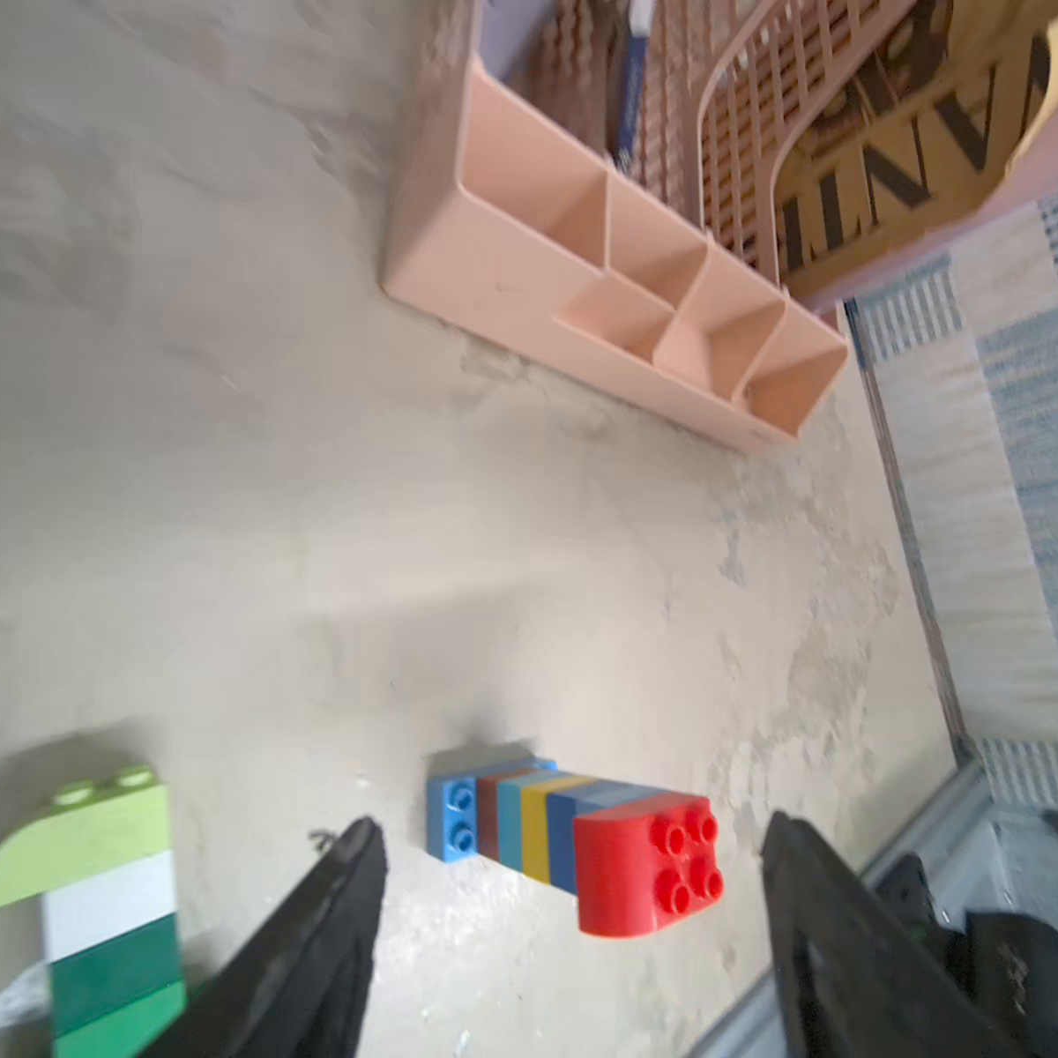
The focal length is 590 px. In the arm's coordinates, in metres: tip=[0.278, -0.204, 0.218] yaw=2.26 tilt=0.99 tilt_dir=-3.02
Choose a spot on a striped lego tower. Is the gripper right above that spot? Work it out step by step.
Striped lego tower: at (606, 839)
Going straight down, the gripper lands at: (278, 773)
Gap right in the picture ≈ 0.070 m
Gap up in the picture ≈ -0.015 m
Picture right, in the arm's axes = (cos(yaw), sin(yaw)) = (cos(2.26), sin(2.26)) = (-0.636, 0.772)
Picture up, in the arm's axes = (-sin(yaw), cos(yaw)) = (-0.772, -0.636)
Move = gap right × picture right + gap up × picture up = 0.070 × (-0.636, 0.772) + (-0.015) × (-0.772, -0.636) = (-0.033, 0.064) m
Target = tip + move = (0.278, -0.204) + (-0.033, 0.064) = (0.245, -0.140) m
Distance to move = √((-0.033)² + 0.064²) = 0.072 m
Lined up (within 0.02 m)? 0.072 ≥ 0.02, so no
